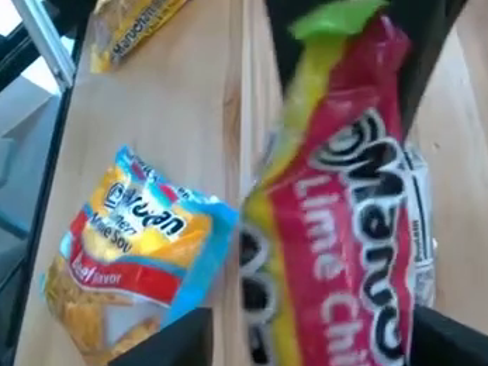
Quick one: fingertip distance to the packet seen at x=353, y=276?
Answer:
1.2 inches
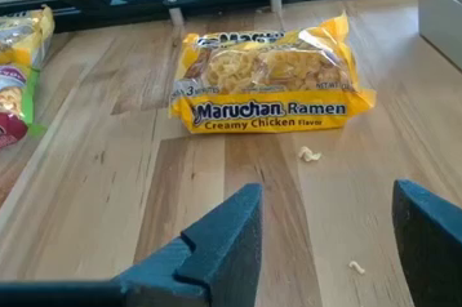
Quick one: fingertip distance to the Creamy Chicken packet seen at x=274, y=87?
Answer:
6.3 inches
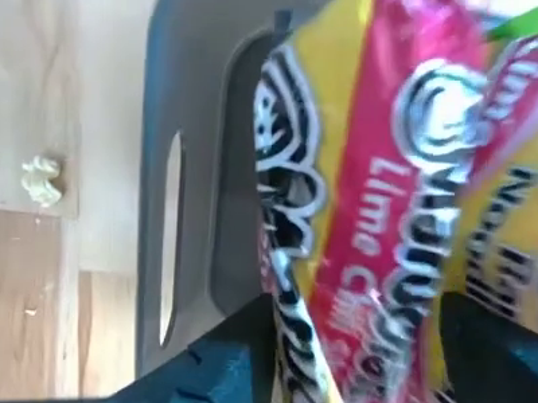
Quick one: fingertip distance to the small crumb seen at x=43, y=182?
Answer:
4.9 inches
